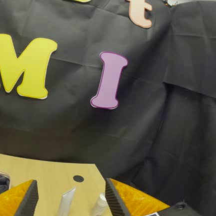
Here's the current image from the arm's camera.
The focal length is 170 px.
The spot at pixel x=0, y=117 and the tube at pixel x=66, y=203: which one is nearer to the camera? tube at pixel x=66, y=203
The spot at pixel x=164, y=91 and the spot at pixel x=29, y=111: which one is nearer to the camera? spot at pixel x=29, y=111
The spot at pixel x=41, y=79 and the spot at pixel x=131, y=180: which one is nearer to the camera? spot at pixel x=41, y=79
